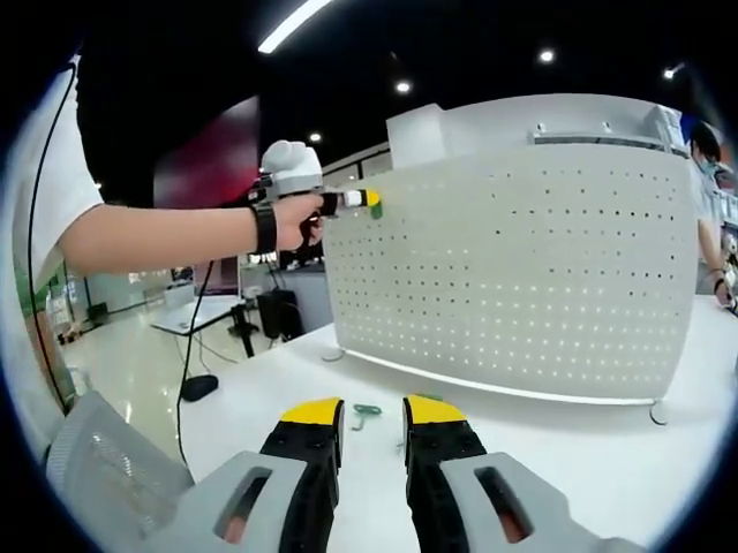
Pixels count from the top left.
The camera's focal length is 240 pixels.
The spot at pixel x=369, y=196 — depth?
The spot at pixel x=369, y=196 sits about 14.4 inches away.

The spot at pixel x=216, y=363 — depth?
The spot at pixel x=216, y=363 sits about 83.1 inches away.

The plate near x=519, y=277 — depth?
The plate near x=519, y=277 sits about 11.5 inches away.

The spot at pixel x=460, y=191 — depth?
The spot at pixel x=460, y=191 sits about 12.5 inches away.

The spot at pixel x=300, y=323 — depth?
The spot at pixel x=300, y=323 sits about 104.9 inches away.

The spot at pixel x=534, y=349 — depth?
The spot at pixel x=534, y=349 sits about 11.5 inches away.

